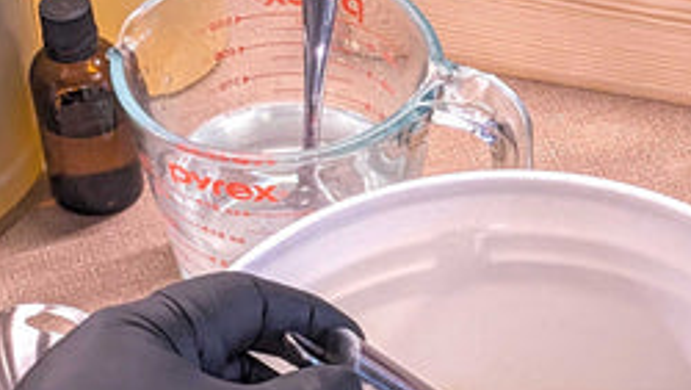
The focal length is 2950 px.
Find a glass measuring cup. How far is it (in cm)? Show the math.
Position in the image: (255, 106)
Endpoints: (122, 106), (515, 95)
Span in pixels = √((515 − 122)² + (106 − 95)²) = 393 px
Actual span ≈ 14.8 cm
Distance = focal length × actual span ÷ span in pixels = 2950 × 14.8 ÷ 393 = 111.1 cm
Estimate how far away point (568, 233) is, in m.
0.99
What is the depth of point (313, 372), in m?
0.88
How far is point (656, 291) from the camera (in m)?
1.00
